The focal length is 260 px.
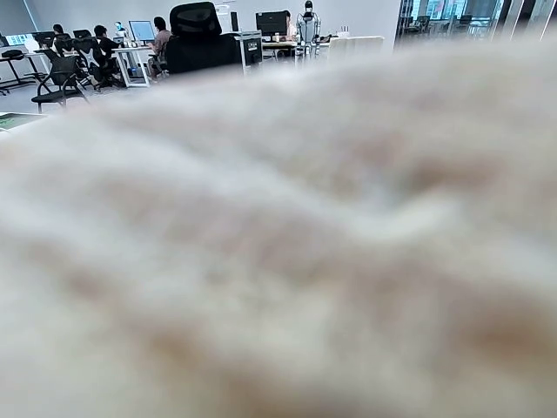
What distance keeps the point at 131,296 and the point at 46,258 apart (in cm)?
3.0

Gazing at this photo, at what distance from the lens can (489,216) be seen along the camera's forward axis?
0.217 feet

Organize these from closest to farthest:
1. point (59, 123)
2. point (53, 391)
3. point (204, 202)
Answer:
point (53, 391) → point (204, 202) → point (59, 123)

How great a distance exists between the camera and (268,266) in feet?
0.213

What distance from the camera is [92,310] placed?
0.207 ft

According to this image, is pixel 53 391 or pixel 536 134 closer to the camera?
pixel 53 391

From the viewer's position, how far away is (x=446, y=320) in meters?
0.055

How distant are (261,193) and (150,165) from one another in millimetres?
40

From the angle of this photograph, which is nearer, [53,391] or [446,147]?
[53,391]

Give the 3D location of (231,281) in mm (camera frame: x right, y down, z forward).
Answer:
(-13, 13, 64)

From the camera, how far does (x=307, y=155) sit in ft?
0.269

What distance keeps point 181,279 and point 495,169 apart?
0.089 metres

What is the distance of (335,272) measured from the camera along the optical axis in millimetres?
63

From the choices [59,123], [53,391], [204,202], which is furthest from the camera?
[59,123]

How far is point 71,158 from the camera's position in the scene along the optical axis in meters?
0.093

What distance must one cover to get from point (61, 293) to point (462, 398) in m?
0.092

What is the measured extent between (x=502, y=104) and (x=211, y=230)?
101mm

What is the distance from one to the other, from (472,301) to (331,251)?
0.031 meters

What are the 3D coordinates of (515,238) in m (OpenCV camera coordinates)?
(0.055, 0.002, 0.063)

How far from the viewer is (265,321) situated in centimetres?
5.8

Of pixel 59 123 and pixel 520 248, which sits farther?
pixel 59 123

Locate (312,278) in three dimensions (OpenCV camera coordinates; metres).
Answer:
(0.007, 0.012, 0.063)

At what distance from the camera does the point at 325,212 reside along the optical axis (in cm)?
7.1
